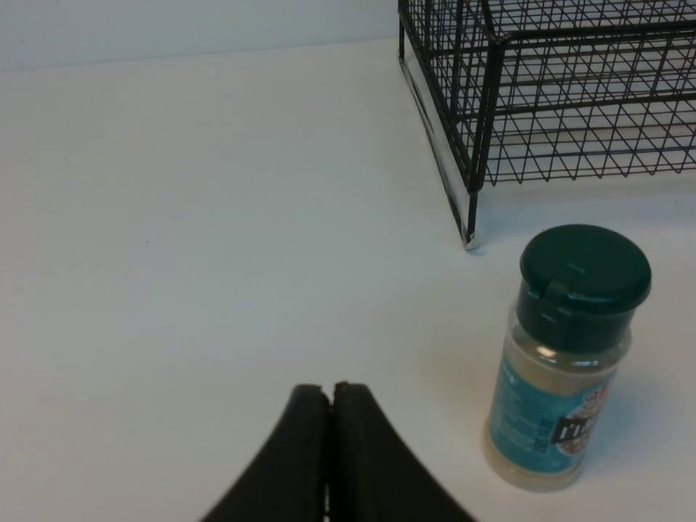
quick q: point (87, 201) farther from cam than the jar seen at (563, 362)? Answer: Yes.
Which one's nearer, point (93, 38) or point (286, 338)? Answer: Point (286, 338).
which is nearer, point (477, 457) or point (513, 101) Answer: Point (477, 457).
Is point (605, 70) in excess of 20 cm from the lens? Answer: Yes.
